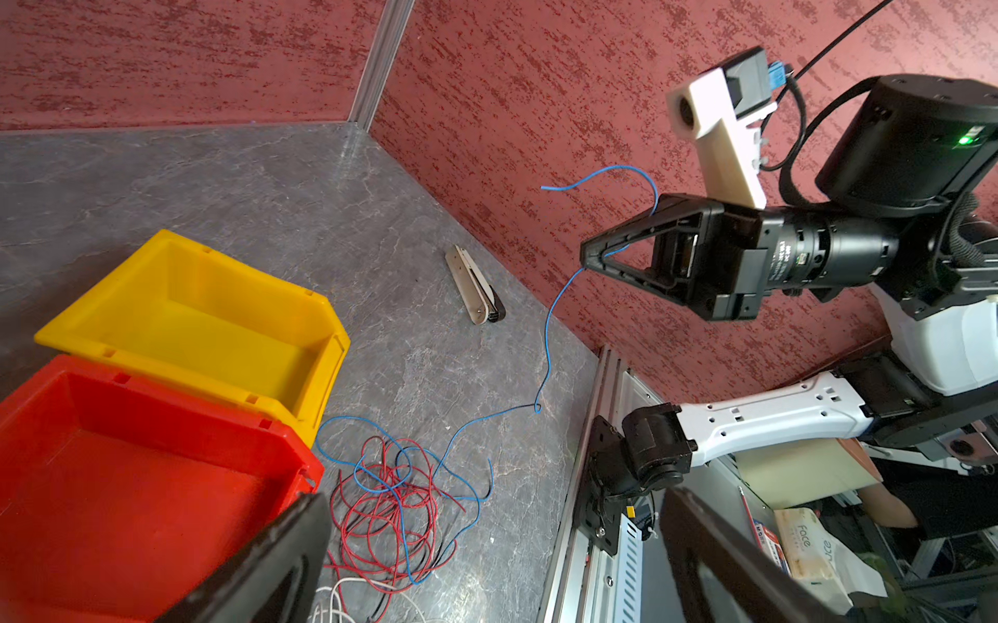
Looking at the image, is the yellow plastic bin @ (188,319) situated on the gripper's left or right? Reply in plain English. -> That's left.
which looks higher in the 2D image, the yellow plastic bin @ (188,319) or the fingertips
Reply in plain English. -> In the 2D image, the yellow plastic bin @ (188,319) appears higher than the fingertips.
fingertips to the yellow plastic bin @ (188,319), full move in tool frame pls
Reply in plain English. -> Go 30.0 centimetres left, 7.5 centimetres down and 24.0 centimetres forward.
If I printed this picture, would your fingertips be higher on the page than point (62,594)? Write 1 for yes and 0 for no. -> 1.
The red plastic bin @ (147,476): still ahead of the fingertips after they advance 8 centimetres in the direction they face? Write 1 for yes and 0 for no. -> 1
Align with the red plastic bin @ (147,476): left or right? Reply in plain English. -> Left, no doubt.
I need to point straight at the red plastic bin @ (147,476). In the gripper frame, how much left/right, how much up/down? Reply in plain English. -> Aligning the claw with the red plastic bin @ (147,476) in the tool frame takes 26.2 centimetres left and 13.7 centimetres down.
